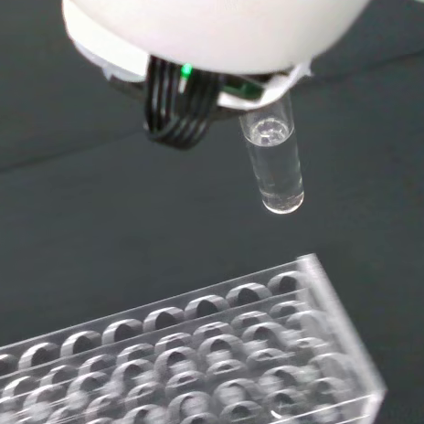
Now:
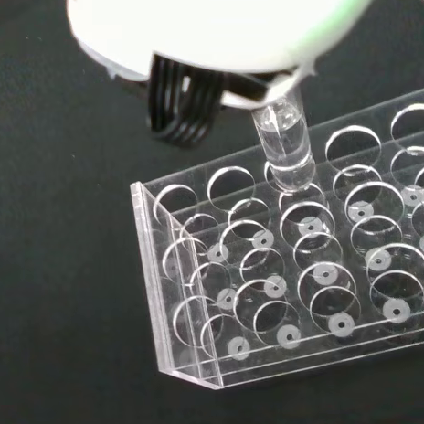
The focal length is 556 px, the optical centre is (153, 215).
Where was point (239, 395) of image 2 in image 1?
out of view
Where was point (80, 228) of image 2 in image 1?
out of view
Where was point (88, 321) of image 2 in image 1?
out of view
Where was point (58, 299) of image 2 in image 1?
out of view
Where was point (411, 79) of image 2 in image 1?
[124, 300]
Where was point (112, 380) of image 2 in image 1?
out of view
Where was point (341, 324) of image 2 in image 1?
out of view
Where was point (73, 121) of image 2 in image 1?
out of view
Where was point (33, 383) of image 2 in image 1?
out of view
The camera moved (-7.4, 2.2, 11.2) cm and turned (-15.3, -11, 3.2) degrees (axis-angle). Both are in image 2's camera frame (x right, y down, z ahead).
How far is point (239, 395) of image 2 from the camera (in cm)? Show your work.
In image 1: out of view, so can't triangulate
Depth ≈ 26.3 cm
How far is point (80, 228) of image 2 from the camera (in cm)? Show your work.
In image 1: out of view, so can't triangulate
Depth ≈ 32.8 cm
